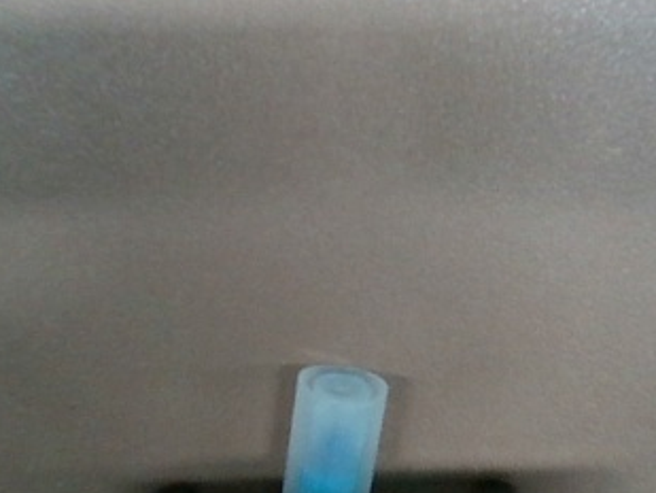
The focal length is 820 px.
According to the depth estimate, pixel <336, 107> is 13 cm from the camera.
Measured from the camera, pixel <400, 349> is 14 cm away.
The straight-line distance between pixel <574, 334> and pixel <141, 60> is 9 cm.
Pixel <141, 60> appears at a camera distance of 13 cm.
